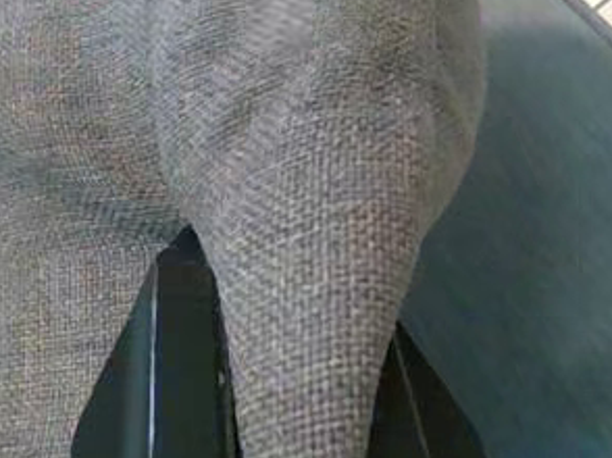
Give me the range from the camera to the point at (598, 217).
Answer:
28.9 cm
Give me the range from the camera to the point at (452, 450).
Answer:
7.3 cm
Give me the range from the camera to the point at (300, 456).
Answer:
7.0 cm
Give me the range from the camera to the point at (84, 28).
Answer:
12.2 cm
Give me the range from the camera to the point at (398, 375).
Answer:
7.7 cm
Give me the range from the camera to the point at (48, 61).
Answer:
12.5 cm
